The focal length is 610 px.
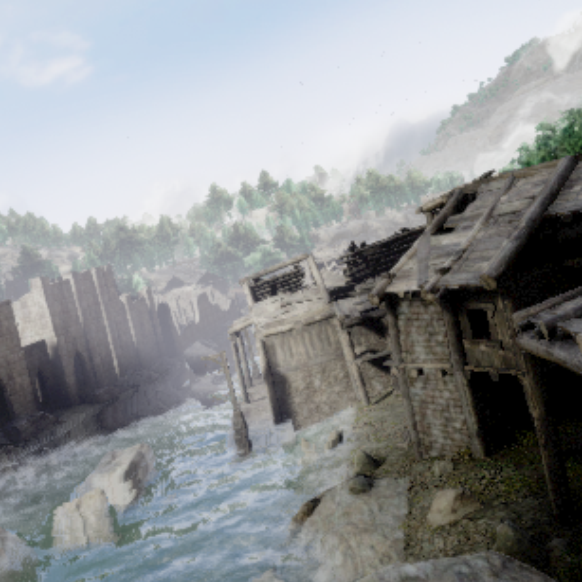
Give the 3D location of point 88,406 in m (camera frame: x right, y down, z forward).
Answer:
(-19.42, 11.09, 55.64)

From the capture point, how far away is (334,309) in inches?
1470

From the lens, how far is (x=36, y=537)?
95.4ft

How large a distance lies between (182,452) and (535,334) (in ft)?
95.5

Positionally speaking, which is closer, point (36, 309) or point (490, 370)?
point (490, 370)

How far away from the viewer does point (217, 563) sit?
2242 cm

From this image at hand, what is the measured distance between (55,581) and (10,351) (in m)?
29.4

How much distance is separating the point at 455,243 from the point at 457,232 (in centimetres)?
78

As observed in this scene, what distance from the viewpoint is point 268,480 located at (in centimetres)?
2963

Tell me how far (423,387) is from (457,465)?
2.81m

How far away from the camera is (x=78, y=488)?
31.6 m

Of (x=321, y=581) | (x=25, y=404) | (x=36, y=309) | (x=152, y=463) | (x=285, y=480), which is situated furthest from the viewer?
(x=36, y=309)

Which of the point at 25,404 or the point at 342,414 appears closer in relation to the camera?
the point at 342,414

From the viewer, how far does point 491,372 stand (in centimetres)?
2100

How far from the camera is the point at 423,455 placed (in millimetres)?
24148

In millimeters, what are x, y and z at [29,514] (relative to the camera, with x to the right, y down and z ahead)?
(-14569, 12471, 32212)

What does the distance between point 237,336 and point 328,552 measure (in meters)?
25.3

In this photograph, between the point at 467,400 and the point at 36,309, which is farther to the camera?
the point at 36,309

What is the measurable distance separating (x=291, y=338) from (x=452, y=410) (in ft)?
55.1

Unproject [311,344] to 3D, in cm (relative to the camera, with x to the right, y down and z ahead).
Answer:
(92, 325, 3845)

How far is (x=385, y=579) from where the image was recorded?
1165cm

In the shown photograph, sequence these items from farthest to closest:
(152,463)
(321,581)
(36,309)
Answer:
(36,309)
(152,463)
(321,581)

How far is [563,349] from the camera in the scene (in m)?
13.2
